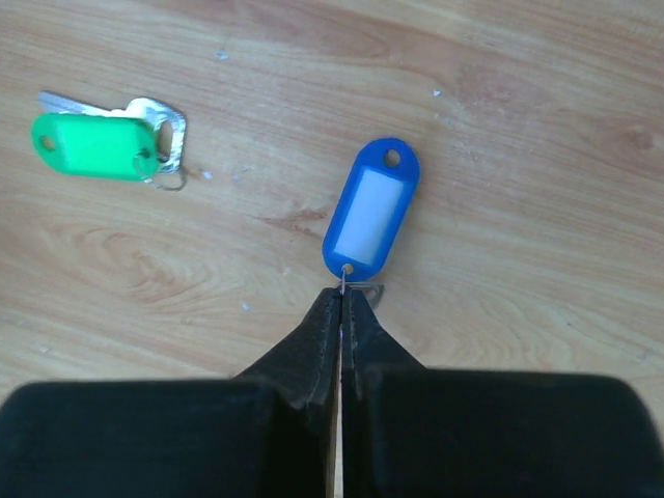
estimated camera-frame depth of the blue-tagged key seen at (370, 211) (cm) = 15.0
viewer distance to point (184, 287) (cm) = 17.9
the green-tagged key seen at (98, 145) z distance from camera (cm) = 15.3
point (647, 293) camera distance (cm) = 15.3
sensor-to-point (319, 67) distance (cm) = 13.9
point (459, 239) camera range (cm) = 15.5
